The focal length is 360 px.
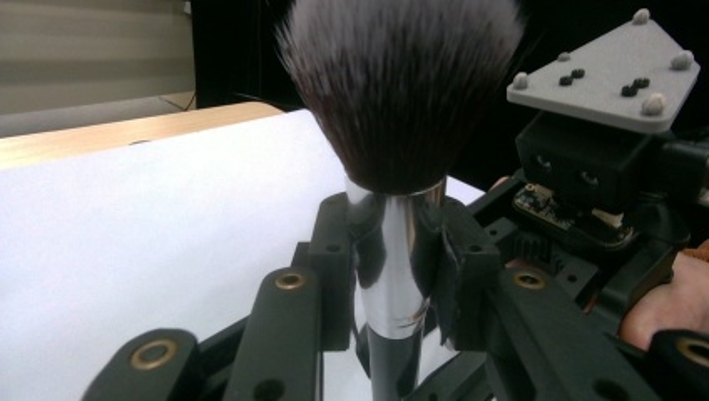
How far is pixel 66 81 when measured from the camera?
1.239 metres

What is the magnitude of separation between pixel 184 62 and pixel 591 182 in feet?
5.769

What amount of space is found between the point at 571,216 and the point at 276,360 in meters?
0.151

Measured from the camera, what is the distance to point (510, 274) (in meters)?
0.073

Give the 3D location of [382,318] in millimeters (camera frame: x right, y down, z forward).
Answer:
(7, 31, 96)

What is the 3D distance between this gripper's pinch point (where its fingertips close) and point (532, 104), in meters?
0.088

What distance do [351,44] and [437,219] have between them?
0.042 meters

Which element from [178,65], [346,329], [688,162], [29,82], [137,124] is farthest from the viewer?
[178,65]

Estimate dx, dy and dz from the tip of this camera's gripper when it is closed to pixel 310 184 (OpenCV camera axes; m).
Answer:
(-0.058, -0.025, 0.278)

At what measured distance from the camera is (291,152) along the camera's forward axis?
0.446 meters

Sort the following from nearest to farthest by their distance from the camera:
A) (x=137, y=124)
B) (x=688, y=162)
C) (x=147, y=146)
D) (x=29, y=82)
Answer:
(x=688, y=162) → (x=147, y=146) → (x=137, y=124) → (x=29, y=82)

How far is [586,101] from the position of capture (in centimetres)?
13.6

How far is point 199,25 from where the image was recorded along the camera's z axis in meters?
1.153

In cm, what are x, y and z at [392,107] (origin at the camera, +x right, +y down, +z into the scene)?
(0.7, -1.7, 6.5)

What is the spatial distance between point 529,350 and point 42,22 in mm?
1568

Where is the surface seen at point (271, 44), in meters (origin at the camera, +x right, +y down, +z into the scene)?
(-0.302, -0.567, 1.310)

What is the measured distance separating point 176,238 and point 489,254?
26.1 centimetres

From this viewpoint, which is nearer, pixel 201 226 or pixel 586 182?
pixel 586 182

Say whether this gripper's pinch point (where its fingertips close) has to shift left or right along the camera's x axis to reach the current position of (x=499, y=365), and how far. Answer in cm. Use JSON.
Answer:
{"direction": "right", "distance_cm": 1.8}

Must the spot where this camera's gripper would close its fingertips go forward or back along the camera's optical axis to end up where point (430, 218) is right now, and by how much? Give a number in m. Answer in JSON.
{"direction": "back", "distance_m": 0.033}

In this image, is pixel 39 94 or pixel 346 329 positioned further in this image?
pixel 39 94

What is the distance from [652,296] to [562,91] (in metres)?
0.088

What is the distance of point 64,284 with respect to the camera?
0.220 meters

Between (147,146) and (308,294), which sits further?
(147,146)

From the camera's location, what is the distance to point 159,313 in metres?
0.219

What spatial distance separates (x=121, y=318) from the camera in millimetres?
210

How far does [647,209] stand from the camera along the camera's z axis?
0.147 metres
